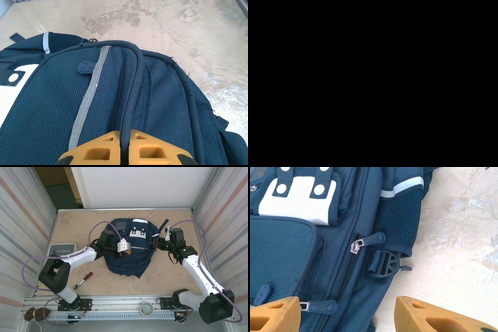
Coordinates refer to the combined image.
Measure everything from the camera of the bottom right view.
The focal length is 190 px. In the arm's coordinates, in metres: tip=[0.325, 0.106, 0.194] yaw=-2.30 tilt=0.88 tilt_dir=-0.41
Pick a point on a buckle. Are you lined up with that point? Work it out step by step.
Buckle: pixel (387, 264)
Where the gripper would land if lowered vertically: (399, 308)
Offset right in the picture ≈ 0.000 m
Offset up in the picture ≈ 0.047 m
Picture right, in the arm's axes = (cos(yaw), sin(yaw)) = (cos(-2.30), sin(-2.30)) = (-0.666, -0.746)
Picture up, in the arm's axes = (-sin(yaw), cos(yaw)) = (0.746, -0.666)
Move = offset right · picture right + offset up · picture up = 0.000 · (-0.666, -0.746) + 0.047 · (0.746, -0.666) = (0.035, -0.031) m
Goal = tip + move = (0.325, 0.106) + (0.035, -0.031) = (0.360, 0.075) m
Length of the move = √(0.035² + (-0.031)²) = 0.047 m
Lined up (within 0.02 m)? 0.047 ≥ 0.02, so no
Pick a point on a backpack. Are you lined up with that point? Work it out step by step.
Backpack: pixel (260, 252)
Where the gripper would land if lowered vertically: (399, 308)
Offset right in the picture ≈ -0.134 m
Offset up in the picture ≈ 0.061 m
Picture right, in the arm's axes = (cos(yaw), sin(yaw)) = (cos(-2.30), sin(-2.30)) = (-0.666, -0.746)
Picture up, in the arm's axes = (-sin(yaw), cos(yaw)) = (0.746, -0.666)
Move = offset right · picture right + offset up · picture up = -0.134 · (-0.666, -0.746) + 0.061 · (0.746, -0.666) = (0.135, 0.059) m
Goal = tip + move = (0.325, 0.106) + (0.135, 0.059) = (0.460, 0.165) m
Length of the move = √(0.135² + 0.059²) = 0.147 m
Lined up (within 0.02 m)? 0.147 ≥ 0.02, so no
